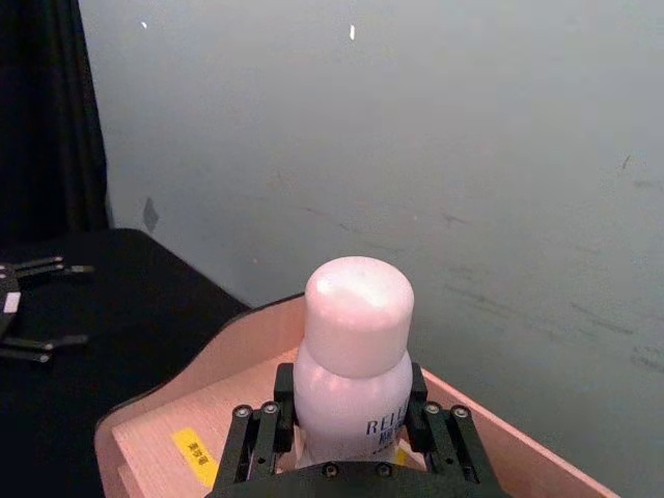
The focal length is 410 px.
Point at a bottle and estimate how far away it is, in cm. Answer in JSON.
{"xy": [351, 370], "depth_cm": 12.2}
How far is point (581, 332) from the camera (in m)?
0.293
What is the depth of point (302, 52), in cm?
41.6
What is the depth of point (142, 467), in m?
0.258
